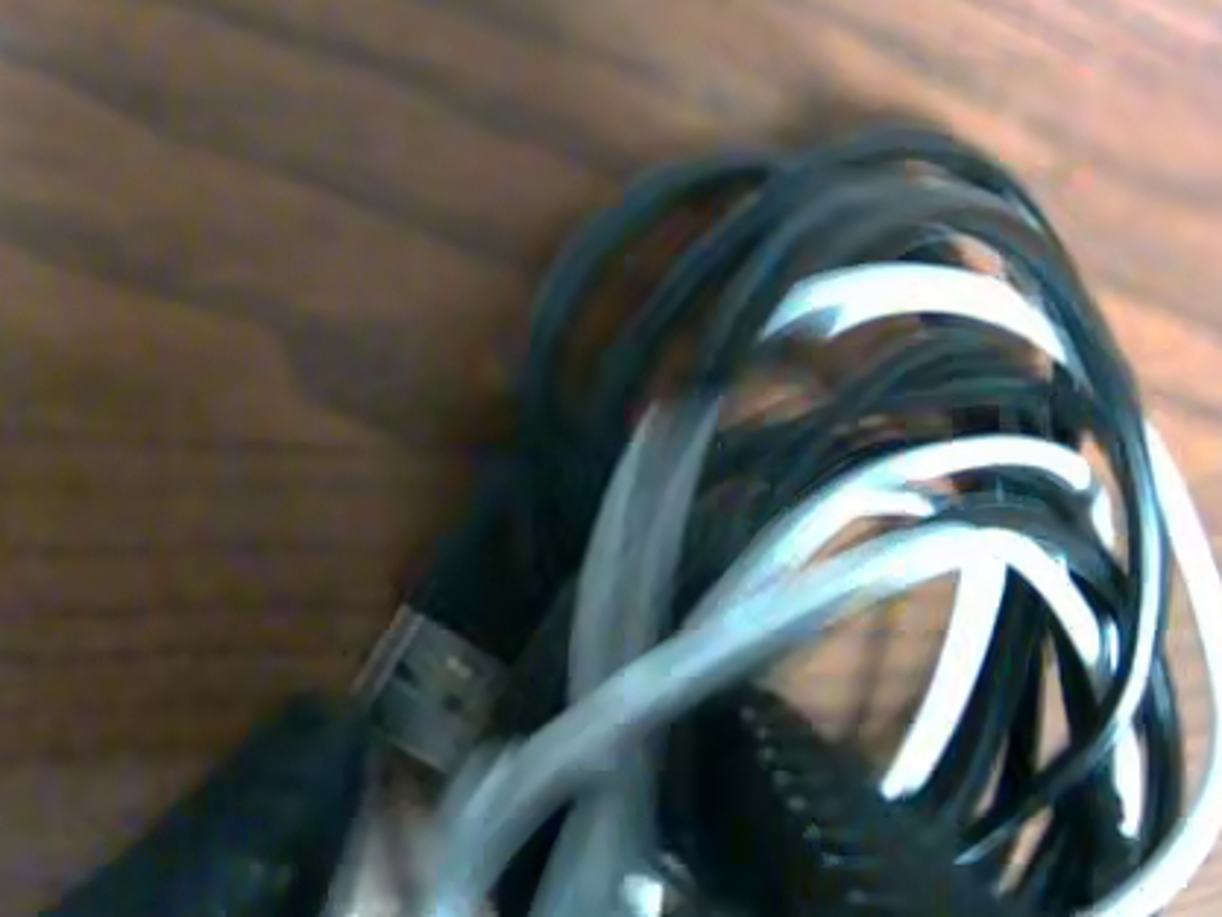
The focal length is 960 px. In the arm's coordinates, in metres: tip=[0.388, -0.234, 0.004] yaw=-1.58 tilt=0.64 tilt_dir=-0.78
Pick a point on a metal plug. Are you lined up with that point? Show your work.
Metal plug: at (429, 678)
Spot straight below the gripper: (528, 744)
Gap right in the image ≈ -0.007 m
Gap up in the image ≈ 0.005 m
Image right, in the arm's axes = (cos(yaw), sin(yaw)) = (cos(-1.58), sin(-1.58)) = (-0.009, -1.000)
Image up, in the arm's axes = (-sin(yaw), cos(yaw)) = (1.000, -0.009)
Move = gap right · image right + gap up · image up = -0.007 · (-0.009, -1.000) + 0.005 · (1.000, -0.009) = (0.005, 0.007) m
Goal = tip + move = (0.388, -0.234) + (0.005, 0.007) = (0.393, -0.227) m
Distance to move = √(0.005² + 0.007²) = 0.009 m
Lined up (within 0.02 m)? 0.009 < 0.02, so yes
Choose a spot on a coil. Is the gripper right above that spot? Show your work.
Coil: at (912, 470)
Spot straight below the gripper: (528, 744)
Gap right in the image ≈ 0.040 m
Gap up in the image ≈ 0.027 m
Image right, in the arm's axes = (cos(yaw), sin(yaw)) = (cos(-1.58), sin(-1.58)) = (-0.009, -1.000)
Image up, in the arm's axes = (-sin(yaw), cos(yaw)) = (1.000, -0.009)
Move = gap right · image right + gap up · image up = 0.040 · (-0.009, -1.000) + 0.027 · (1.000, -0.009) = (0.027, -0.040) m
Goal = tip + move = (0.388, -0.234) + (0.027, -0.040) = (0.415, -0.274) m
Distance to move = √(0.027² + (-0.040)²) = 0.048 m
Lined up (within 0.02 m)? 0.048 ≥ 0.02, so no
